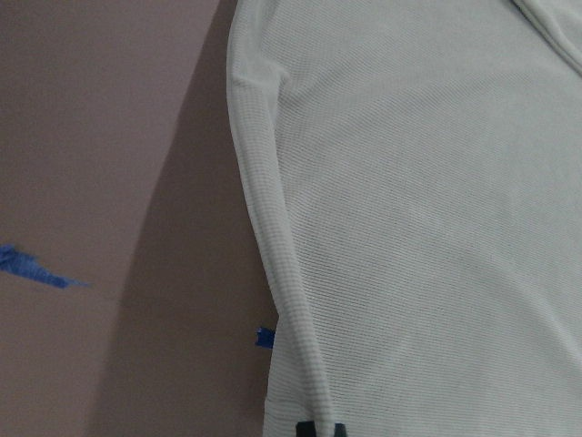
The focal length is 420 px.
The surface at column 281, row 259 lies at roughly 19cm from the camera.
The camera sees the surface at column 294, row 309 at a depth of 18cm.
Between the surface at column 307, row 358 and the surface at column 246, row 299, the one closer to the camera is the surface at column 307, row 358.
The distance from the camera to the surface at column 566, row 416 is 34cm.
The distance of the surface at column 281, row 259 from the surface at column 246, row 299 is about 6cm.
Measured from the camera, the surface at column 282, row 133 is 25cm away.
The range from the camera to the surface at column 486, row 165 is 32cm.
